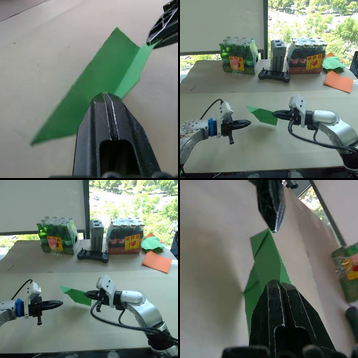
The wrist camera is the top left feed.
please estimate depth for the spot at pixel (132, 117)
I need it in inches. 2.7 in
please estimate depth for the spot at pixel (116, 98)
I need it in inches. 3.1 in
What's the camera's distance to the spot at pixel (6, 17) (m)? 0.296 m
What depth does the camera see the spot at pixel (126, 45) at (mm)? 157 mm
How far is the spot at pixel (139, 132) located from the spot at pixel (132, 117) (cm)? 0.9 cm
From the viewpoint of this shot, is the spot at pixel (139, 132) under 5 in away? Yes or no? yes
